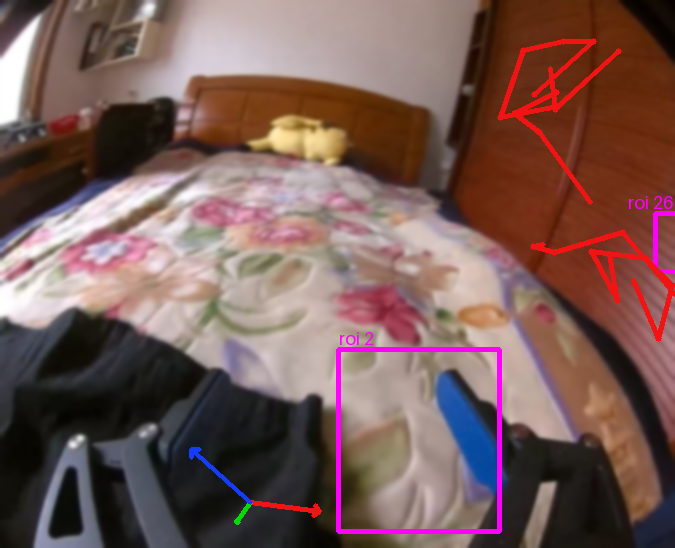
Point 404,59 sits forty-seven inches from the camera.
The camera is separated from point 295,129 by forty-five inches.
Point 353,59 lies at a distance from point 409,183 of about thirty inches.
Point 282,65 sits forty-seven inches from the camera.
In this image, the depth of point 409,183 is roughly fifty-nine inches.
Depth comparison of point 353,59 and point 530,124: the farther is point 353,59.
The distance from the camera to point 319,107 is fifty inches.
